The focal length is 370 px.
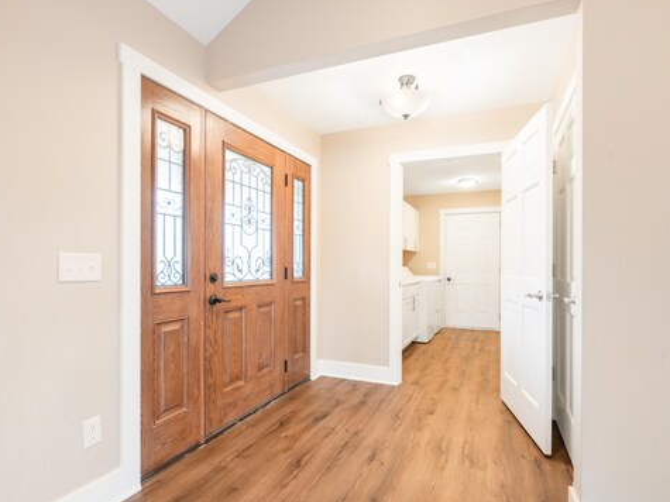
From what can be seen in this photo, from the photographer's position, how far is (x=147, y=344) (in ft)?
6.37

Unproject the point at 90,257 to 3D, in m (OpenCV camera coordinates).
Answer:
(-1.10, 0.03, 1.68)

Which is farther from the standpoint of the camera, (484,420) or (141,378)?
(484,420)

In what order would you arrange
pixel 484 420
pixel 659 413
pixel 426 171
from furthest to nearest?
1. pixel 426 171
2. pixel 484 420
3. pixel 659 413

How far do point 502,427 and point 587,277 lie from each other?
153 centimetres

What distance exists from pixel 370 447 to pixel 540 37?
2686 millimetres

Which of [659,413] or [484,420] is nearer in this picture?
[659,413]

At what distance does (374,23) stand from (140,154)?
4.40ft

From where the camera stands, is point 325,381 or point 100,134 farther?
point 325,381

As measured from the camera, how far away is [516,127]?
3079 millimetres

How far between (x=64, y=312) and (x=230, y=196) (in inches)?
50.8

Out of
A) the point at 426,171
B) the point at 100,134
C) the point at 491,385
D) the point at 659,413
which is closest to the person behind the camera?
the point at 659,413

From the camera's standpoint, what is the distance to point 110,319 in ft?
5.79

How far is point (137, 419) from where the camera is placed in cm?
185

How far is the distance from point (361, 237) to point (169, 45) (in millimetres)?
2178

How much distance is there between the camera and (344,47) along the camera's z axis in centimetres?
190

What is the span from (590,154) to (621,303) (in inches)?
24.3

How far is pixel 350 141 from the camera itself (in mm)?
3725

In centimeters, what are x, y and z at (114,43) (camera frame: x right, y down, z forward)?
(-104, -98, 181)

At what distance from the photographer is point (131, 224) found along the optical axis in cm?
185

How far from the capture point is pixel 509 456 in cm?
212

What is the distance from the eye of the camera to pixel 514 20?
1642mm

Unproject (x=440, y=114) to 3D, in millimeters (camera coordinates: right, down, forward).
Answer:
(956, -1216, 3308)
